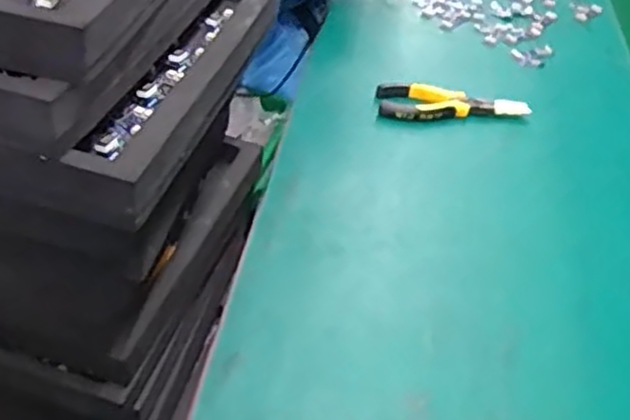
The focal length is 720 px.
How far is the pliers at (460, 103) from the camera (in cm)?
76.7
